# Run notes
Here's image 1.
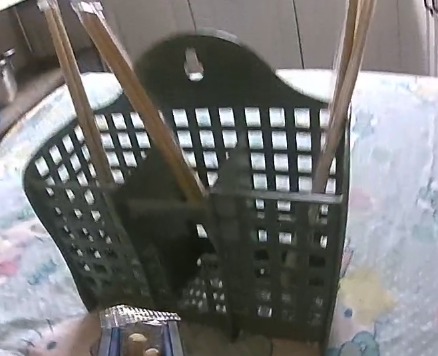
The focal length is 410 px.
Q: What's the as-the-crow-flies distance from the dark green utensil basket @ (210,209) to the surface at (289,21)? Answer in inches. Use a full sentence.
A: A straight line from the dark green utensil basket @ (210,209) to the surface at (289,21) would be 58.3 inches long.
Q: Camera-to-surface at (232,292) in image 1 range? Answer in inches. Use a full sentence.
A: Looking through the camera, the surface at (232,292) in image 1 is about 8.6 inches away.
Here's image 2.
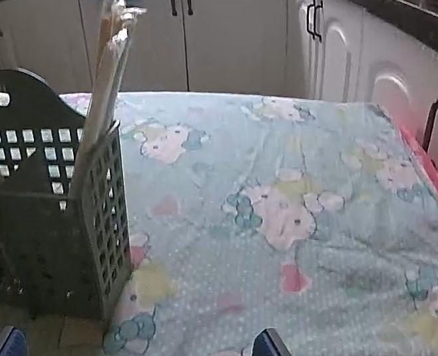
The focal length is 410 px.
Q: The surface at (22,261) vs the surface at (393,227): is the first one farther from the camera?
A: No
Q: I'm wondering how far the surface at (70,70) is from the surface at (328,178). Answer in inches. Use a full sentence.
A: The Euclidean distance from the surface at (328,178) to the surface at (70,70) measures 58.5 inches.
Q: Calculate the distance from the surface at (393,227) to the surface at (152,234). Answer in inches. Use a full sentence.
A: A string stretched from the surface at (393,227) to the surface at (152,234) would measure 8.7 inches.
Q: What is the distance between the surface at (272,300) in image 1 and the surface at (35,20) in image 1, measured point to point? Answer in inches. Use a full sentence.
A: Taking depth into account, the surface at (272,300) in image 1 and the surface at (35,20) in image 1 are 72.1 inches apart.
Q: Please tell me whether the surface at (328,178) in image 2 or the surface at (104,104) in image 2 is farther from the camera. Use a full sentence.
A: Ranking the surface at (328,178) in image 2 and the surface at (104,104) in image 2 by depth, the farther comes out as the surface at (328,178) in image 2.
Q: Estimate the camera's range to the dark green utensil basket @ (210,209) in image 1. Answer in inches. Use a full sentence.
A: From the lens, the dark green utensil basket @ (210,209) in image 1 is about 7.4 inches away.
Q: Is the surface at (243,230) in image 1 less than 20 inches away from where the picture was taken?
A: Yes
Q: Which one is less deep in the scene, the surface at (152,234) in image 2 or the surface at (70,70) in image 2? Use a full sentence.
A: Of the surface at (152,234) in image 2 and the surface at (70,70) in image 2, nearest the camera position is the surface at (152,234) in image 2.
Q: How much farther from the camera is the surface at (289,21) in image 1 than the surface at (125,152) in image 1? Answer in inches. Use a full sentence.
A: The depth gap between the surface at (125,152) in image 1 and the farther surface at (289,21) in image 1 is 48.2 inches.
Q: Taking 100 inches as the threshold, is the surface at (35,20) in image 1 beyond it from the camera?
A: No
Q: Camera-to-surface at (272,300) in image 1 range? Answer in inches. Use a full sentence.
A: The scene depth at the surface at (272,300) in image 1 is 8.3 inches.
